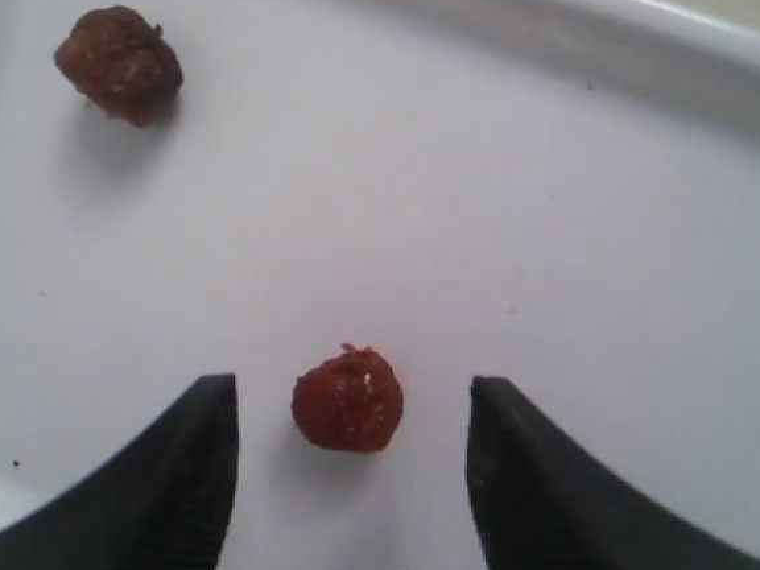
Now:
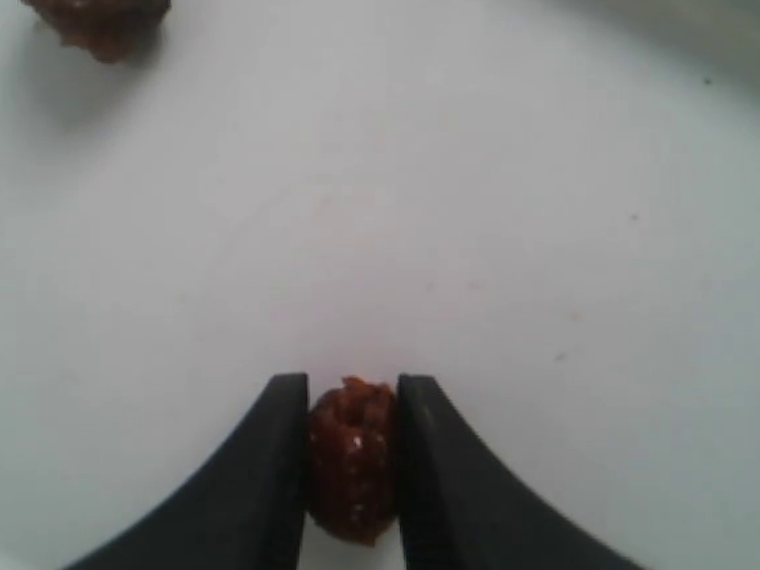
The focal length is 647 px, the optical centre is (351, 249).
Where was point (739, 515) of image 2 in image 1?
[670, 425]
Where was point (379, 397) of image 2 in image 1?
[366, 356]
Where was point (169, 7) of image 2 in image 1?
[182, 82]
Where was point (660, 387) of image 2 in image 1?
[588, 326]
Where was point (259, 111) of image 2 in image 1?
[255, 149]
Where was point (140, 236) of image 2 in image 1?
[176, 255]
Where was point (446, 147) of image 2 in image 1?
[398, 159]
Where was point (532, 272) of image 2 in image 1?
[476, 247]
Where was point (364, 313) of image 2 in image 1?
[353, 295]
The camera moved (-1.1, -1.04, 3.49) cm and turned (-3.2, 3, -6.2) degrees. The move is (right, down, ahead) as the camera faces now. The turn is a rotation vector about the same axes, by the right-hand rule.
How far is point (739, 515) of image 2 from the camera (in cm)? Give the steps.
Match in image 1: (670, 425)
Lens distortion: small
Corrected for the turn = (670, 425) rotated by (3.2, -3, 6.2) degrees = (607, 413)
Parallax in x = 607 − 739 = -132 px
Pixels from centre = 607 − 351 = 256 px
Depth = (focal length × move right − pixels from centre × move ahead) ÷ parallax = (647 × (-1.1) − 256 × 3.49) ÷ (-132) = (-711.7 − 893.44) ÷ (-132) = -1605.14 ÷ (-132) = 12.2 cm
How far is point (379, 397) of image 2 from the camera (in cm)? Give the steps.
Match in image 1: (366, 356)
Lens distortion: small
Corrected for the turn = (366, 356) rotated by (3.2, -3, 6.2) degrees = (323, 318)
Parallax in y = 318 − 397 = -79 px
Pixels from centre = 318 − 249 = 69 px
Depth = (focal length × move down − pixels from centre × move ahead) ÷ parallax = (647 × (-1.04) − 69 × 3.49) ÷ (-79) = (-672.88 − 240.81) ÷ (-79) = -913.69 ÷ (-79) = 11.6 cm
